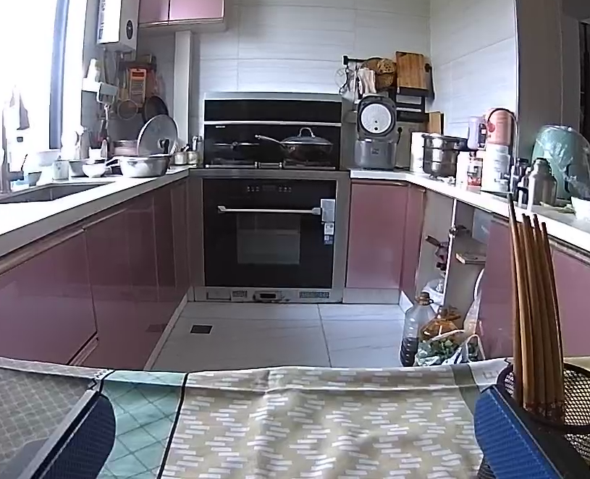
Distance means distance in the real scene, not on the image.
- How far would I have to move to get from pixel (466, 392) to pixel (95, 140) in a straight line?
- about 2.32 meters
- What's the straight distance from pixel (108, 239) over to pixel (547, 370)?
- about 1.29 meters
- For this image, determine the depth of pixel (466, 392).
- about 0.41 meters
